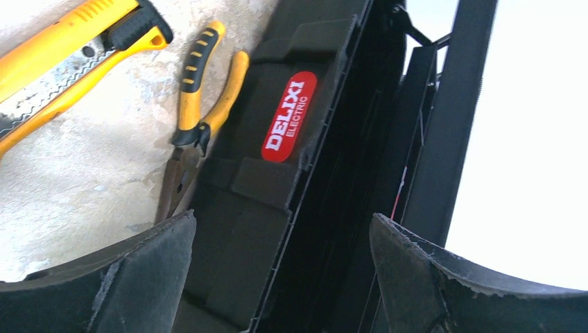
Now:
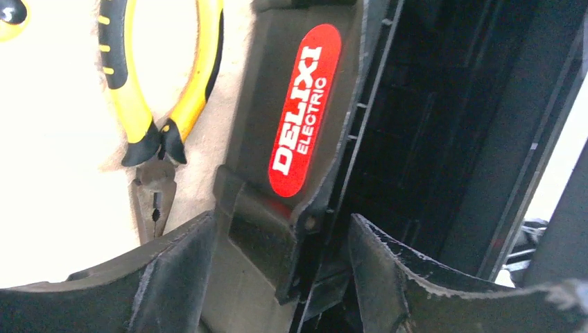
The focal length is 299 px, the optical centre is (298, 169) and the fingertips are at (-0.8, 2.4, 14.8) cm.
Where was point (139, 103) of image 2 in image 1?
[197, 105]
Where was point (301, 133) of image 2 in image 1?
[289, 125]
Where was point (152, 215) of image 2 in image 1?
[177, 187]
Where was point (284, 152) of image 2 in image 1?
[275, 137]
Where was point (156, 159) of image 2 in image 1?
[192, 145]
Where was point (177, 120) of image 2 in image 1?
[210, 123]
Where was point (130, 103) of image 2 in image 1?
[194, 104]
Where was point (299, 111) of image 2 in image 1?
[288, 114]
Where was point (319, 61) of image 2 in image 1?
[302, 88]
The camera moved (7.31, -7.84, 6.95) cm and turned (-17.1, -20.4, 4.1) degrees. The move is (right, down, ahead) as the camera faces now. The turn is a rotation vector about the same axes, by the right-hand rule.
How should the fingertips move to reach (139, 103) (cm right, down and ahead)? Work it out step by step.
Match in image 1: (197, 105)
Lens distortion: small
With the camera's turn undone = (197, 105) rotated by (17.1, 20.4, -4.1) degrees = (295, 13)
Shift in x = 295 - 139 = 156 px
Pixels from centre = 295 - 298 = -3 px
Depth = (focal length * move right - pixels from centre * move ahead) / shift = (299 * 7.31 - (-3) * 6.95) / 156 = (2185.69 - (-20.85)) / 156 = 2206.54 / 156 = 14.1 cm
Right of the camera ≈ -7.6 cm
Down from the camera ≈ -3.1 cm
From the fingertips = (right, down, depth) - fingertips = (-7.6, -3.1, 14.1) - (-0.8, 2.4, 14.8) = (-6.8, -5.5, -0.7) cm
Is that point where the fingertips would close? no
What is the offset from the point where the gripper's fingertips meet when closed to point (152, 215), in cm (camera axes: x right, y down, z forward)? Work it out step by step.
Match in image 1: (177, 187)
Lens distortion: small
With the camera's turn undone = (177, 187) rotated by (17.1, 20.4, -4.1) degrees = (287, 102)
Shift in x = 287 - 152 = 135 px
Pixels from centre = 287 - 298 = -11 px
Depth = (focal length * move right - pixels from centre * move ahead) / shift = (299 * 7.31 - (-11) * 6.95) / 135 = (2185.69 - (-76.45)) / 135 = 2262.14 / 135 = 16.8 cm
Right of the camera = (x - centre x) * depth / focal length = (152 - 298) * 16.8 / 299 = -8.2 cm
Down from the camera = (y - centre y) * depth / focal length = (215 - 169) * 16.8 / 299 = 2.6 cm
From the fingertips = (right, down, depth) - fingertips = (-8.2, 2.6, 16.8) - (-0.8, 2.4, 14.8) = (-7.4, 0.2, 2.0) cm
Is that point where the fingertips would close? no
